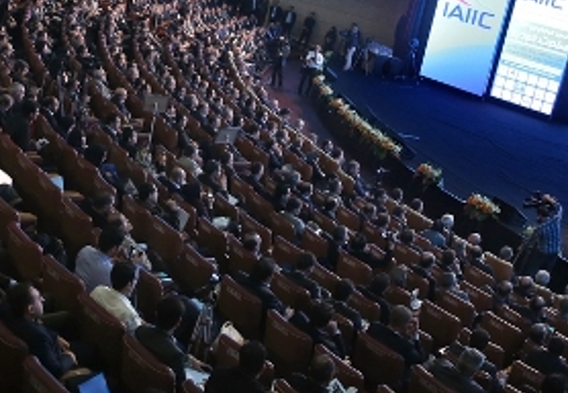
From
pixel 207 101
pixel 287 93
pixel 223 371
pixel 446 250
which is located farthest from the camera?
pixel 287 93

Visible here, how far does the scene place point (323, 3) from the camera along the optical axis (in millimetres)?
25315

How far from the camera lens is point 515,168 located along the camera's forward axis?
546 inches

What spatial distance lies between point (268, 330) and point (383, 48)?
16.3 m

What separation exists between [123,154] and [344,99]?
9.04 meters

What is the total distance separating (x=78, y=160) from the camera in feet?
25.2

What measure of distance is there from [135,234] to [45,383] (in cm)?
320

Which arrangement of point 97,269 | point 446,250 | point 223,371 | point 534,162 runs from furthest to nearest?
1. point 534,162
2. point 446,250
3. point 97,269
4. point 223,371

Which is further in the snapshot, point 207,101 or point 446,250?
point 207,101

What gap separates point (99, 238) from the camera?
6.08m

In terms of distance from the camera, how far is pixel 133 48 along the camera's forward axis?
13360 millimetres

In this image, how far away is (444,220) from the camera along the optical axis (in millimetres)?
10012

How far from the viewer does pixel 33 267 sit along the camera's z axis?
5428 mm

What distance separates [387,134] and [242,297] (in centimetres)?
927

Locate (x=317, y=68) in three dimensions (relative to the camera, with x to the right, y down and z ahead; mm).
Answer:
(684, -2666, 19400)

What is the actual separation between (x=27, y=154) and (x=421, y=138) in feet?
28.5

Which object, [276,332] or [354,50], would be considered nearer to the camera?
[276,332]

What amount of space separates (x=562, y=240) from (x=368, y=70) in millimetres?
10216

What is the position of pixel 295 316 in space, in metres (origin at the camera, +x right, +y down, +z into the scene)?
(0.06, 0.73, 5.77)

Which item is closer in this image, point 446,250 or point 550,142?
point 446,250

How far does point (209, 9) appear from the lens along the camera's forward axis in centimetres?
2018

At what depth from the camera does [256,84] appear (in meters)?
16.8

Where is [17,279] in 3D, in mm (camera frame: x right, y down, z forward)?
(-1624, 507, 5544)
